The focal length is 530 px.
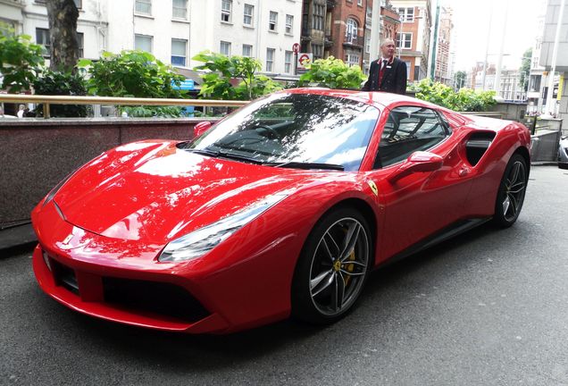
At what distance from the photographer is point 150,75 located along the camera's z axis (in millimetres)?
7016

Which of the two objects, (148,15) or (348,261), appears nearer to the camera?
(348,261)

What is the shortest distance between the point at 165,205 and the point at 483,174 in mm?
2913

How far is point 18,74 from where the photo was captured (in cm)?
532

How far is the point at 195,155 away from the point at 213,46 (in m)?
31.5

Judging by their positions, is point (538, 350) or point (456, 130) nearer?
point (538, 350)

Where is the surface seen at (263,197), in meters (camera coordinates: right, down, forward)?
(-0.11, 0.02, 2.72)

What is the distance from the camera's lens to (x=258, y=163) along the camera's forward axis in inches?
129

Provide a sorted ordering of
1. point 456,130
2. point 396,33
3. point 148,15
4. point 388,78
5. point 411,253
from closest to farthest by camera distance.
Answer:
point 411,253 → point 456,130 → point 388,78 → point 148,15 → point 396,33

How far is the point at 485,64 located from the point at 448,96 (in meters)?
20.5

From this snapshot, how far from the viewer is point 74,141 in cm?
504

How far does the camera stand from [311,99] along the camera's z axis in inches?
154

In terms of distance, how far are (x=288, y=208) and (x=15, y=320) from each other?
1.64 m

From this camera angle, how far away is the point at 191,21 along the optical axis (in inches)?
1283

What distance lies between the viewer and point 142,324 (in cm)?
239

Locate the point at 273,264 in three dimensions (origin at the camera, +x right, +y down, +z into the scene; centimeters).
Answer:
(-5, 34, 255)

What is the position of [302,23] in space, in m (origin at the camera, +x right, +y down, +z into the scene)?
(1.62, -14.96, 47.22)

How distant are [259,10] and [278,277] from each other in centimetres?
3694

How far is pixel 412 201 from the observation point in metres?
3.55

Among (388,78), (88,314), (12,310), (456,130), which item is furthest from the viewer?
(388,78)

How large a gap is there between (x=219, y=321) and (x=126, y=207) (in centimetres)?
81

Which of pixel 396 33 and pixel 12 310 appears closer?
pixel 12 310

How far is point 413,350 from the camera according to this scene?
280 centimetres
